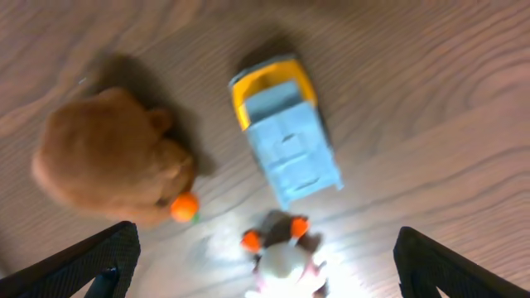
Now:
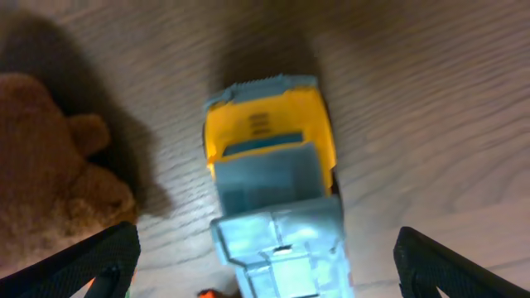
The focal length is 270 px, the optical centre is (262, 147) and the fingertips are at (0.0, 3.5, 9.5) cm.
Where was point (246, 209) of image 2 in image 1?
[264, 117]
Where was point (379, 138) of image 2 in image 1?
[347, 91]
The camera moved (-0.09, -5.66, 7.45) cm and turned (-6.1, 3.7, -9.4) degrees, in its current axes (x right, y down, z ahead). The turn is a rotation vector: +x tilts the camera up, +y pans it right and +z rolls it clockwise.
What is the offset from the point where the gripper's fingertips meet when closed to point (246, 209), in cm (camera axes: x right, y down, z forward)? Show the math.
In image 1: (264, 117)
Lens distortion: small
Without the rotation = (264, 117) rotated by (6.1, -3.7, 9.4) degrees = (254, 87)
Disparity in y = 87 - 209 = -122 px
Pixels from centre = 87 - 147 = -60 px
Depth = (focal length * move down - pixels from centre * move ahead) / disparity = (270 * (-5.66) - (-60) * 7.45) / (-122) = (-1528.2 - (-447)) / (-122) = -1081.2 / (-122) = 8.9 cm
Right of the camera = (x - centre x) * depth / focal length = (246 - 262) * 8.9 / 270 = -0.5 cm
Down from the camera = (y - centre y) * depth / focal length = (209 - 147) * 8.9 / 270 = 2.0 cm
From the fingertips = (right, down, depth) - fingertips = (-0.5, 2.0, 8.9) - (0.0, 3.5, 9.5) = (-0.5, -1.5, -0.6) cm
Would the fingertips close on that exact spot? maybe
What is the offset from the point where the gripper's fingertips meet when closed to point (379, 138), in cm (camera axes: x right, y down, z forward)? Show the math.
In image 1: (347, 91)
Lens distortion: small
Without the rotation = (347, 91) rotated by (6.1, -3.7, 9.4) degrees = (340, 75)
Disparity in y = 75 - 138 = -63 px
Pixels from centre = 75 - 147 = -72 px
Depth = (focal length * move down - pixels from centre * move ahead) / disparity = (270 * (-5.66) - (-72) * 7.45) / (-63) = (-1528.2 - (-536.4)) / (-63) = -991.8 / (-63) = 15.7 cm
Right of the camera = (x - centre x) * depth / focal length = (379 - 262) * 15.7 / 270 = 6.8 cm
Down from the camera = (y - centre y) * depth / focal length = (138 - 147) * 15.7 / 270 = -0.5 cm
From the fingertips = (right, down, depth) - fingertips = (6.8, -0.5, 15.7) - (0.0, 3.5, 9.5) = (6.8, -4.0, 6.2) cm
Would the fingertips close on that exact spot? no
